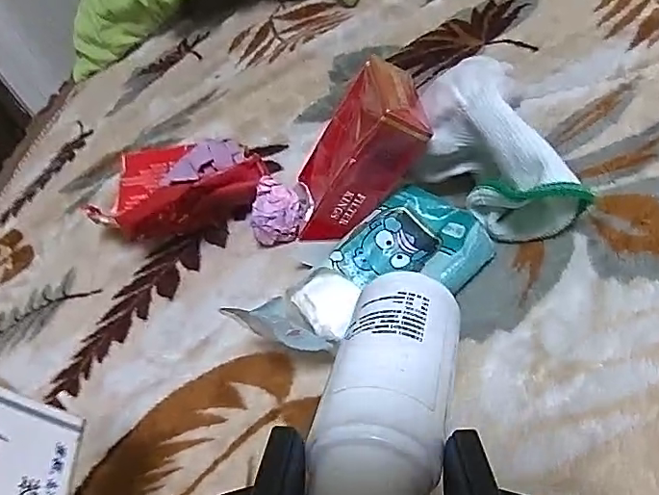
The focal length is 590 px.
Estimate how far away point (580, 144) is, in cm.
25.6
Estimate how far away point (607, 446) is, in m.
0.163
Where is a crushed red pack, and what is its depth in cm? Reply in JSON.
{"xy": [178, 188], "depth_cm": 29.7}
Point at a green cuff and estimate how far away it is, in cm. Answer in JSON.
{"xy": [504, 144], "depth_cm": 21.5}
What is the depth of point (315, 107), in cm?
37.3
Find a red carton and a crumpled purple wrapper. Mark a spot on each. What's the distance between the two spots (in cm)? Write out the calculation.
Red carton: at (365, 144), depth ≈ 23.7 cm
Crumpled purple wrapper: at (274, 213), depth ≈ 29.0 cm
Offset across the image ≈ 5.0 cm
Depth offset = 29.0 - 23.7 = 5.3 cm
Straight-line distance = √(offset across the image² + depth offset²) = √(5.0² + 5.3²) = 7.3 cm
